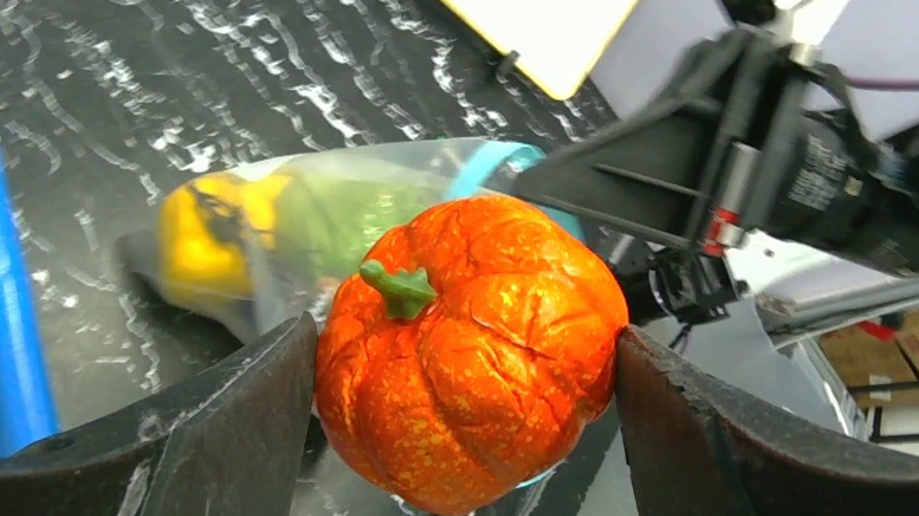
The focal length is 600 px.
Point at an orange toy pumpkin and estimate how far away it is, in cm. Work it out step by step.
Location: (479, 314)
Edges: (365, 478), (566, 234)
Apparent size = √((566 - 365)² + (478 - 234)²) = 316 px
Real size ≈ 6.9 cm
Depth = focal length × real size / apparent size = 600 × 6.9 / 316 = 13.1 cm
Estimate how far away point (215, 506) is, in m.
0.090
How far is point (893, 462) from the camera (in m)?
0.063
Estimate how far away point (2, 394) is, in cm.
24.1
